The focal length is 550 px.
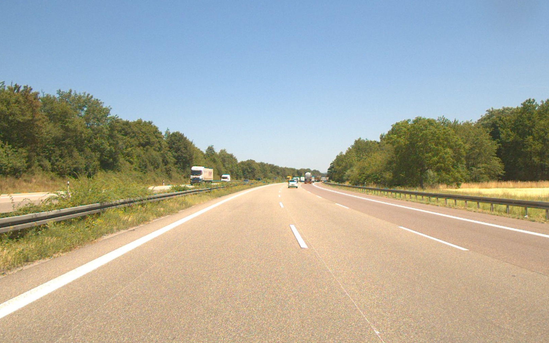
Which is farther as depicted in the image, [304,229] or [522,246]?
[304,229]

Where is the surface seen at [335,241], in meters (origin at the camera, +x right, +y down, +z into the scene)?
(1.57, 1.72, 14.15)

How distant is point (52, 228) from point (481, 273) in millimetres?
9089

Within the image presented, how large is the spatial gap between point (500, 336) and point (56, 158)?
73.6 metres

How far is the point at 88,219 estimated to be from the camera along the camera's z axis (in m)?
16.9

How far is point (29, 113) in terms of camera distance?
206ft

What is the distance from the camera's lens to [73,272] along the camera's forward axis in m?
9.09

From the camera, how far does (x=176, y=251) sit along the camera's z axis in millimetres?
11771

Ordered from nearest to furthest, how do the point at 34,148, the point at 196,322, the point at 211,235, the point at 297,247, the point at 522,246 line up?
the point at 196,322, the point at 297,247, the point at 522,246, the point at 211,235, the point at 34,148

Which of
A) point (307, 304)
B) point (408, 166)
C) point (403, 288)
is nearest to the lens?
point (307, 304)

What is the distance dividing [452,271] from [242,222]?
11131mm

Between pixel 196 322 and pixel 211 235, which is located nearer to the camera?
pixel 196 322

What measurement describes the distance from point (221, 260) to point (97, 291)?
3.37 meters

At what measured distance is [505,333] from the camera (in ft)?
18.2

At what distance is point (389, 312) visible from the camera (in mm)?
6473

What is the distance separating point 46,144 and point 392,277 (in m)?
69.7

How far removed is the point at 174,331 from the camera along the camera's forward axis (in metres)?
5.76

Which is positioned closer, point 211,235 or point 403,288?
point 403,288

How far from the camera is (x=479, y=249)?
12.7m

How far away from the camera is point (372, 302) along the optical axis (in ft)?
23.3

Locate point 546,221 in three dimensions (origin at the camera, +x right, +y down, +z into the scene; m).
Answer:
(11.02, 1.95, 21.95)

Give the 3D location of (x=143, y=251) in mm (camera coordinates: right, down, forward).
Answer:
(-2755, 1610, 11662)

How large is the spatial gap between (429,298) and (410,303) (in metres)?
0.38
